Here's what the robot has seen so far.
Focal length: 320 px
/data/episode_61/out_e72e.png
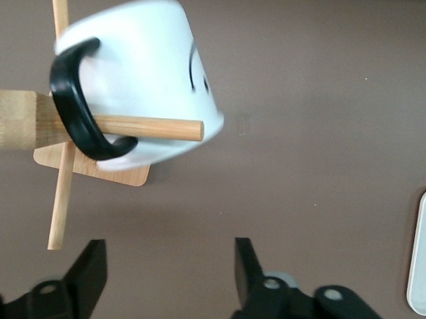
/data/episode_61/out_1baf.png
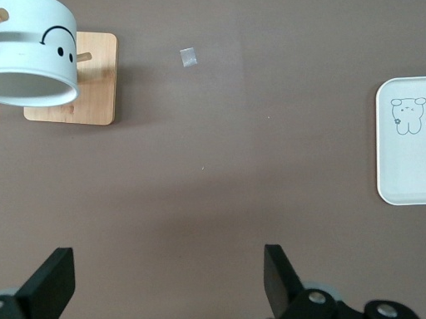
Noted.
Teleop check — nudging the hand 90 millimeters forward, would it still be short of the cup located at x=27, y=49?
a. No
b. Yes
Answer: b
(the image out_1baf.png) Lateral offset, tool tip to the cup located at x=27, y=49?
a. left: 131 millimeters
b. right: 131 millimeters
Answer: a
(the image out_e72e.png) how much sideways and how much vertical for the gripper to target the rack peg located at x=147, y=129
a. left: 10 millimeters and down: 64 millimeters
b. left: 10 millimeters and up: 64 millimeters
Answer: b
